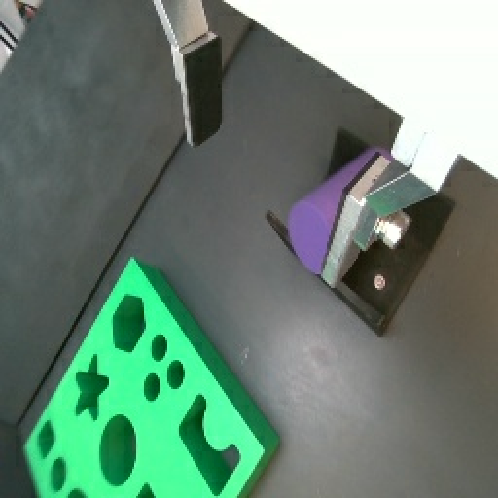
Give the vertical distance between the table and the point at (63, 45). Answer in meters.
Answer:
About 0.13 m.
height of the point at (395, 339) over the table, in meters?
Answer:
About 0.00 m.
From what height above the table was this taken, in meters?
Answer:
About 0.32 m.
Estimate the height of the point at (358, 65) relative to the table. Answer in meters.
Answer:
About 0.26 m.
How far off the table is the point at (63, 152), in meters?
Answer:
About 0.09 m.
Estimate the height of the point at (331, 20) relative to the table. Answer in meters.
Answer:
About 0.26 m.
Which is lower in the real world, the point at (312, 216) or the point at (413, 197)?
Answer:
The point at (312, 216).
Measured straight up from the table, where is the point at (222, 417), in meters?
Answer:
About 0.05 m.
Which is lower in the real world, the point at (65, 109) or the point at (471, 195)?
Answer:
The point at (471, 195).
